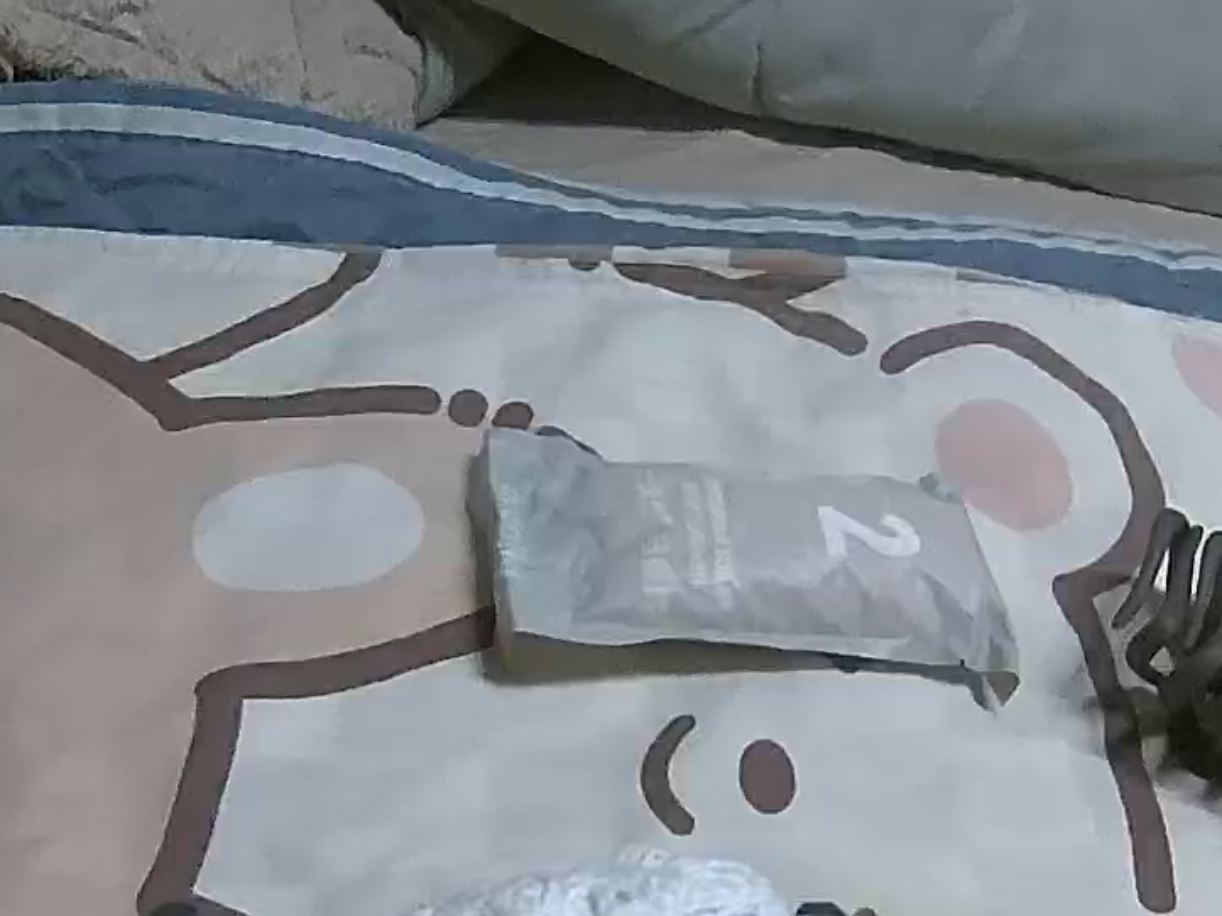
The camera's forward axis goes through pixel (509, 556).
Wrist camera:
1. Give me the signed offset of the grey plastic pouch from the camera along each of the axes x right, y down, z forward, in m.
(0.027, -0.023, 0.332)
